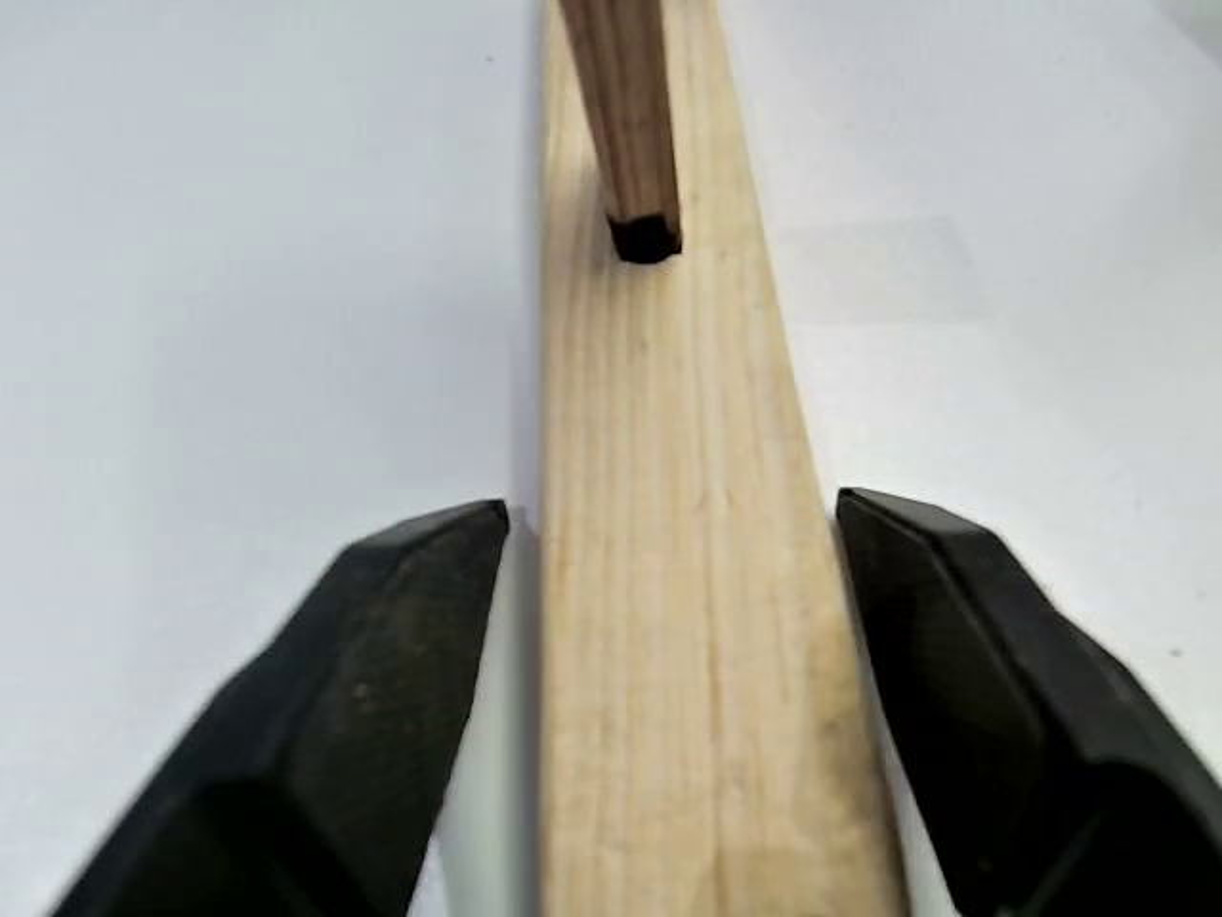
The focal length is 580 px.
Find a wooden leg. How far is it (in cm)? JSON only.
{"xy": [617, 42], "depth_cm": 7.1}
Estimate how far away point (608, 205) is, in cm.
9.6
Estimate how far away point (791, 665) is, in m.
0.076
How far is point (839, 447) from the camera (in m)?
0.112
